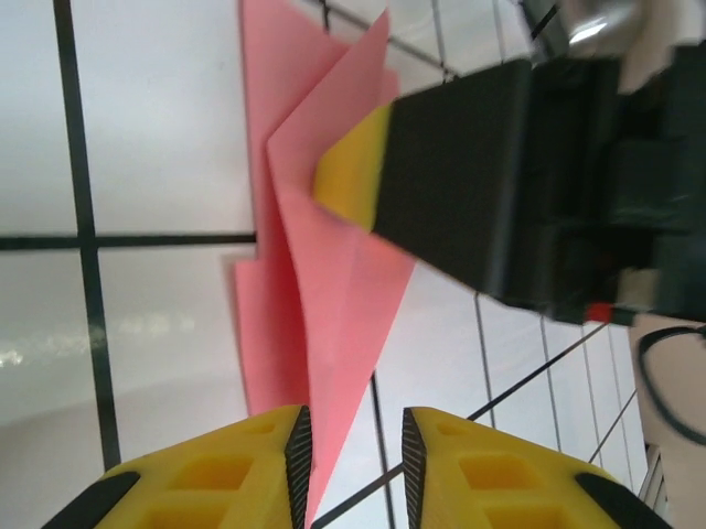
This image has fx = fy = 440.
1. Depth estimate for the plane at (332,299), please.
Around 6.2 inches
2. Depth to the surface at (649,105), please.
Around 4.0 inches
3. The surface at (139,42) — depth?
Around 4.8 inches
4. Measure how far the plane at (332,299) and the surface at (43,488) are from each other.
Around 3.7 inches
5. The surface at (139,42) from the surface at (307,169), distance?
Around 2.5 inches
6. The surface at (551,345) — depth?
Around 13.3 inches
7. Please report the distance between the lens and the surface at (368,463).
Around 6.8 inches
